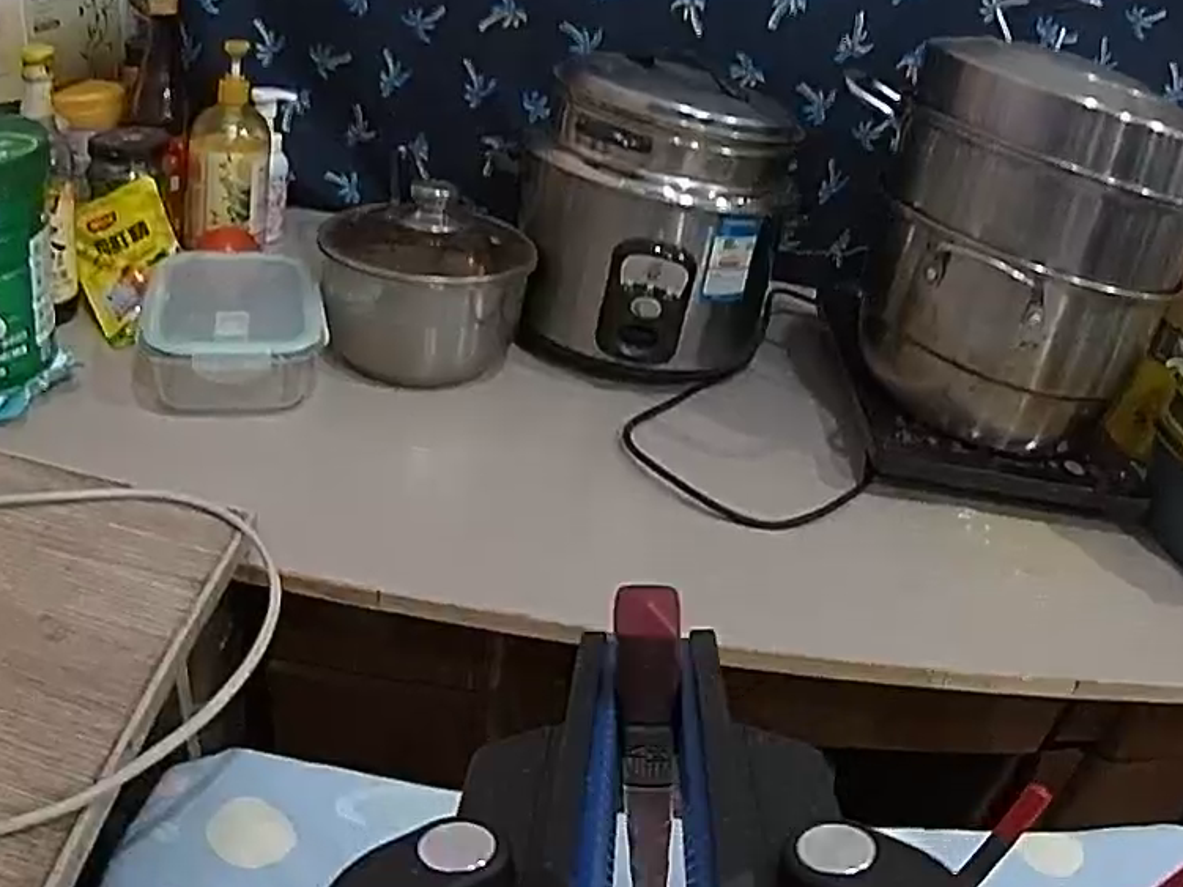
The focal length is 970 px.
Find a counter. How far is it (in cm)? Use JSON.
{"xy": [489, 489], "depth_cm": 68.9}
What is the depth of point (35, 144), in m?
0.572
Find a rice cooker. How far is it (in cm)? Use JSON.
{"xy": [646, 237], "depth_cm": 79.1}
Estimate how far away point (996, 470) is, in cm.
78.4
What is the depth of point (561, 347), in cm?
85.8
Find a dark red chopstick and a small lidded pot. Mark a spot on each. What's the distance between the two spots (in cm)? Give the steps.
Dark red chopstick: at (646, 725), depth ≈ 11.6 cm
Small lidded pot: at (426, 292), depth ≈ 75.0 cm
Difference in the image plane ≈ 21.8 cm
Depth difference = 75.0 − 11.6 = 63.4 cm
Total distance = √(difference in the image plane² + depth difference²) = √(21.8² + 63.4²) = 67.0 cm
